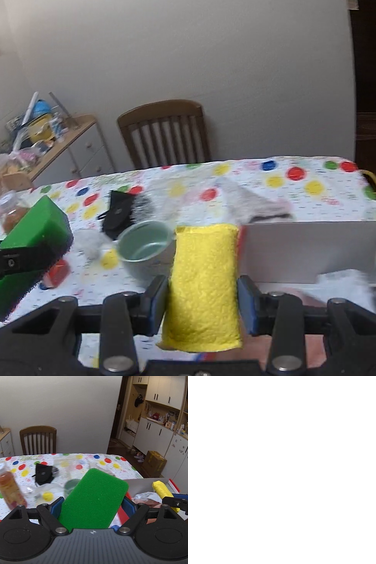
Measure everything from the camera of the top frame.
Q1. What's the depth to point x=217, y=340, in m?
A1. 0.118 meters.

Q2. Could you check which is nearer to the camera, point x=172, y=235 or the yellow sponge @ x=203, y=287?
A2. The yellow sponge @ x=203, y=287.

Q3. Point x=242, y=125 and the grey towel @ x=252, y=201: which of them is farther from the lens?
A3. Point x=242, y=125.

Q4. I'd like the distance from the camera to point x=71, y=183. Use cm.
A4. 84.1 centimeters.

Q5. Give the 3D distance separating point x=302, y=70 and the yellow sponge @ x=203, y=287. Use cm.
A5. 127.1 centimeters.

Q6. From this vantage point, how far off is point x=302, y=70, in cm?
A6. 114.2 centimeters.

